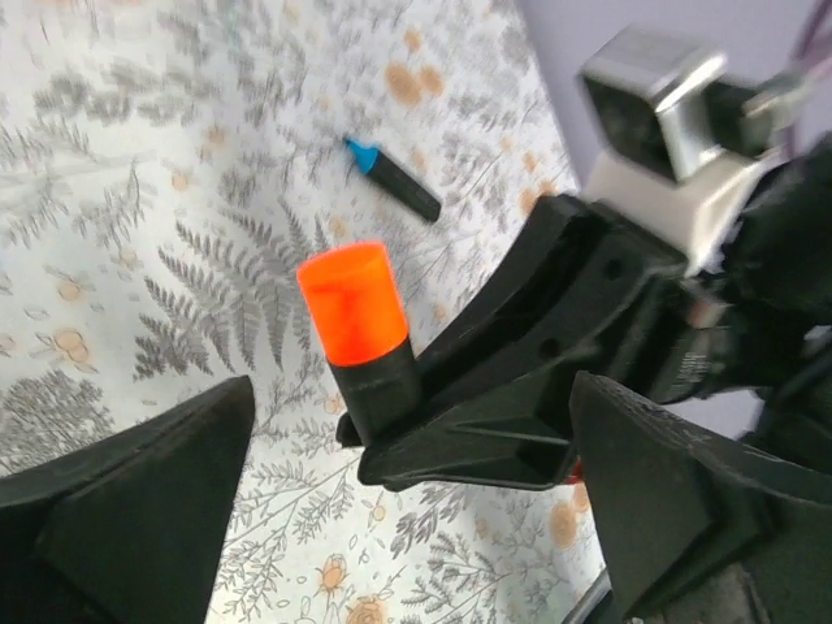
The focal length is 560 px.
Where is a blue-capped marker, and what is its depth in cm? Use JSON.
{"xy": [376, 163], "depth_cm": 40.7}
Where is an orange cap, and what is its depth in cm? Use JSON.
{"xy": [345, 278], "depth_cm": 15.6}
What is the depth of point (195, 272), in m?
0.314
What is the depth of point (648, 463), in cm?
10.1
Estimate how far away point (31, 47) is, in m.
0.281
